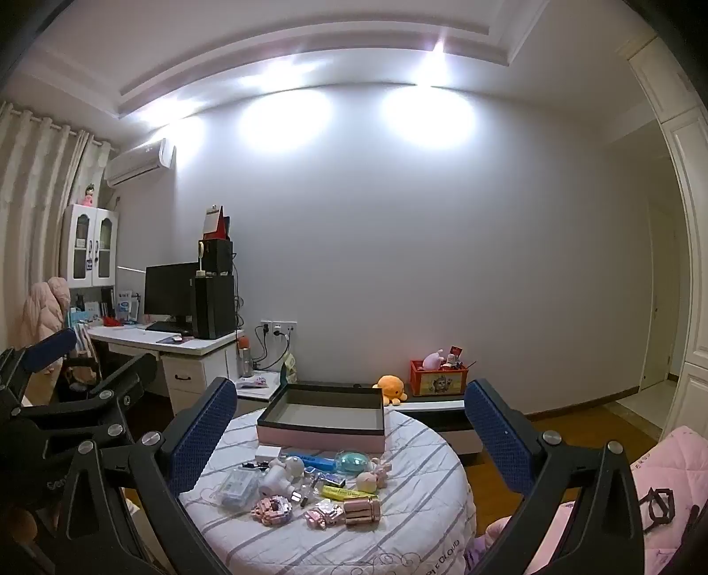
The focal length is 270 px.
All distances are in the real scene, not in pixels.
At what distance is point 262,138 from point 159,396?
7.635 ft

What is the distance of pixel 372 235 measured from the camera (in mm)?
1622

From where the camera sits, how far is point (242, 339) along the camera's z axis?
1600mm

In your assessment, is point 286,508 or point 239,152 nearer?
point 286,508

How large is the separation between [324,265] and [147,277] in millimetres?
1328

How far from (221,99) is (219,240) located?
1.32m

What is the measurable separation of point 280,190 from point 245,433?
152.5cm

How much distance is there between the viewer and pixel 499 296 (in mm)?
1589

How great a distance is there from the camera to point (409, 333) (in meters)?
1.65

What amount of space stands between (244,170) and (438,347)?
69.58 inches

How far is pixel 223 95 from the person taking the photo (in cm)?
150.9

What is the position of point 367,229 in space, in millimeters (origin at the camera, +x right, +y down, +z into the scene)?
(115, -449, 1622)

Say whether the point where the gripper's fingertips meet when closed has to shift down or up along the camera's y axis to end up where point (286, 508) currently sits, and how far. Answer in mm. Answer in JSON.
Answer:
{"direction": "down", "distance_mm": 274}

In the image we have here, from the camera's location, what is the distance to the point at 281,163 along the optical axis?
1.63m

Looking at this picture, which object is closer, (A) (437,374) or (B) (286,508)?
(B) (286,508)

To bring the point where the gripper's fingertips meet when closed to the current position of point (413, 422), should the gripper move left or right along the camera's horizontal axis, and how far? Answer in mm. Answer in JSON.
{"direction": "right", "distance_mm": 161}

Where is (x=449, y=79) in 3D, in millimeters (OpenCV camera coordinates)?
(735, -1620, 1368)

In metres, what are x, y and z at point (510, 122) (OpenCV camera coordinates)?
(1.248, -1.393, 1.471)

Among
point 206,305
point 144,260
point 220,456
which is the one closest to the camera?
point 220,456

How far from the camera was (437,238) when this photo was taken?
1595 mm

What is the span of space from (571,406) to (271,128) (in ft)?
10.48

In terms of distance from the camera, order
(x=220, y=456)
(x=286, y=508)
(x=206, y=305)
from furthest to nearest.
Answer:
(x=206, y=305)
(x=220, y=456)
(x=286, y=508)

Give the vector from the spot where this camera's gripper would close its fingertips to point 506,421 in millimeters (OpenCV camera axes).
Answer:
(57, 7, -48)

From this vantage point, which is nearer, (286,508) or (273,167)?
(286,508)

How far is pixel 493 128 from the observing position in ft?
4.90

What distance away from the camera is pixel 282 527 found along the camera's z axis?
11.29 inches

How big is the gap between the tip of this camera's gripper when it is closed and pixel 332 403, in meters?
0.64
